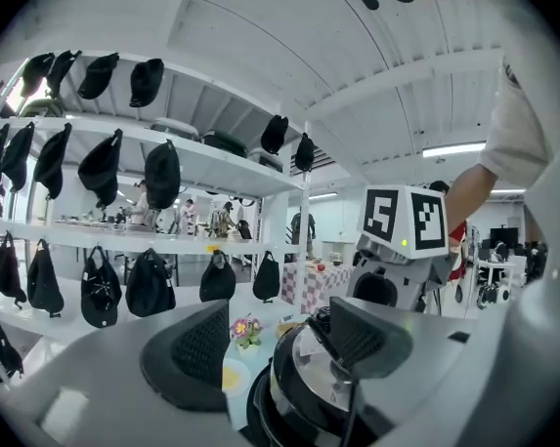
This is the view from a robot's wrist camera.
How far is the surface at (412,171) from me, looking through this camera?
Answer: The camera is 2652 millimeters from the surface at (412,171).
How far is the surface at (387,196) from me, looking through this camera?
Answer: The camera is 127 millimeters from the surface at (387,196).
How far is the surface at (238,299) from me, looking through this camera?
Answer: The camera is 946 millimeters from the surface at (238,299).
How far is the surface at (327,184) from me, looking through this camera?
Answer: The camera is 4397 millimeters from the surface at (327,184).
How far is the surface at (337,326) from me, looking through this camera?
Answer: The camera is 75 millimeters from the surface at (337,326).
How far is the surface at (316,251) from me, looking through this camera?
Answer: The camera is 4500 millimeters from the surface at (316,251).
